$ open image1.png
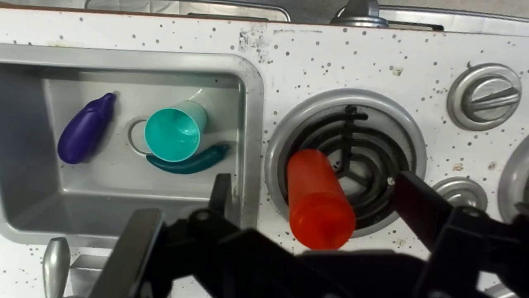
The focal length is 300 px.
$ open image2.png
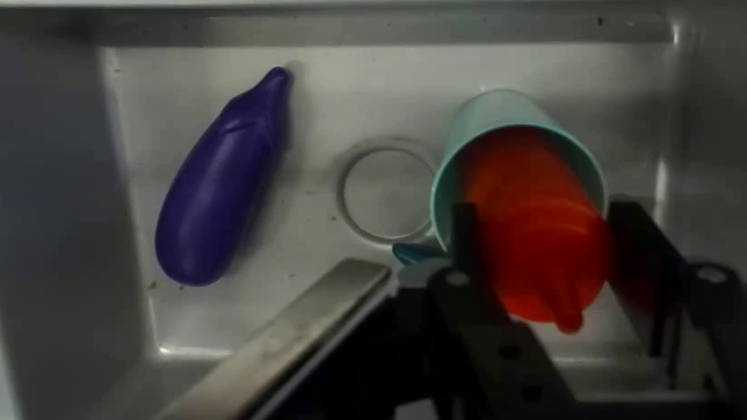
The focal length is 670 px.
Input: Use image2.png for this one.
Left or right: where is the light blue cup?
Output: Right
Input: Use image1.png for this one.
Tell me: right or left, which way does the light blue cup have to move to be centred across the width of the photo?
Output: Right
